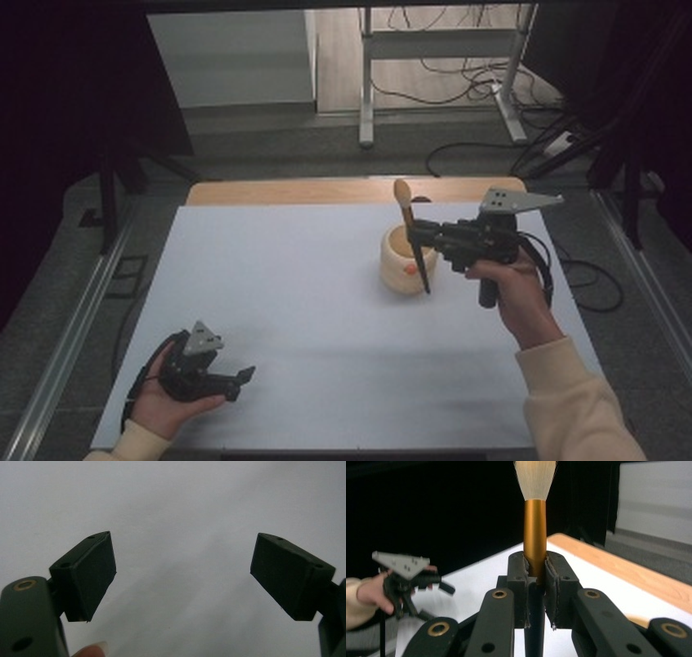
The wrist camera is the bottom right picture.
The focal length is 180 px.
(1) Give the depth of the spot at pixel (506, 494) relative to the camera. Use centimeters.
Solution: 123.4 centimeters
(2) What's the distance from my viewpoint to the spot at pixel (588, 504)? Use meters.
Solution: 1.304 meters
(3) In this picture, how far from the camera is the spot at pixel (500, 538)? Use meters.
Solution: 1.357 meters
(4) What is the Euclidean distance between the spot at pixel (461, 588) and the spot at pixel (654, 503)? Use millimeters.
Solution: 1572 millimeters
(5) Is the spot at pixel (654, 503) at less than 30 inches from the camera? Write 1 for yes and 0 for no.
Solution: 0
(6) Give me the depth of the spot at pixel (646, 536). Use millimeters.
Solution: 1504 millimeters
